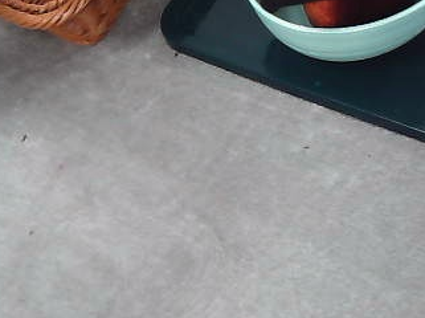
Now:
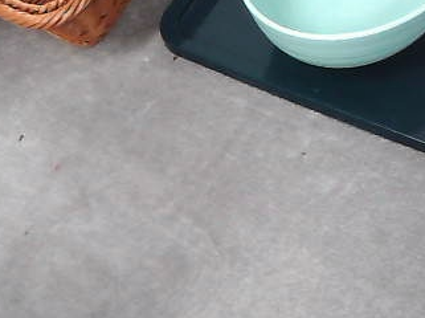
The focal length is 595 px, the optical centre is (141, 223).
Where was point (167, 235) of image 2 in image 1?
[172, 232]
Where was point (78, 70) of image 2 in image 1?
[80, 69]
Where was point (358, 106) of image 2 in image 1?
[361, 98]
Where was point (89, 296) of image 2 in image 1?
[95, 294]
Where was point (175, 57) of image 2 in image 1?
[176, 54]
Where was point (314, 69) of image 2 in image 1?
[317, 63]
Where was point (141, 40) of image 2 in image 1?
[142, 37]
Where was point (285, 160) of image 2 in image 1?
[288, 155]
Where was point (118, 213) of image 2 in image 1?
[122, 212]
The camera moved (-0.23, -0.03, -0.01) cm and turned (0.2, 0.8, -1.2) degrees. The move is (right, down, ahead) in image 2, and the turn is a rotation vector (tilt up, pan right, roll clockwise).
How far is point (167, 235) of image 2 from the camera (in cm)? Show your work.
Match in image 1: (172, 232)
Lens distortion: small
With the camera's turn undone = (172, 232) rotated by (-0.2, -0.8, 1.2) degrees = (163, 235)
Shift in x = 163 − 167 = -4 px, too small to triangulate
Estimated depth ≈ 35.4 cm
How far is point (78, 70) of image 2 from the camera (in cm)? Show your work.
Match in image 1: (80, 69)
Lens distortion: small
With the camera's turn undone = (80, 69) rotated by (-0.2, -0.8, 1.2) degrees = (75, 70)
Shift in x = 75 − 78 = -3 px, too small to triangulate
Estimated depth ≈ 43.4 cm
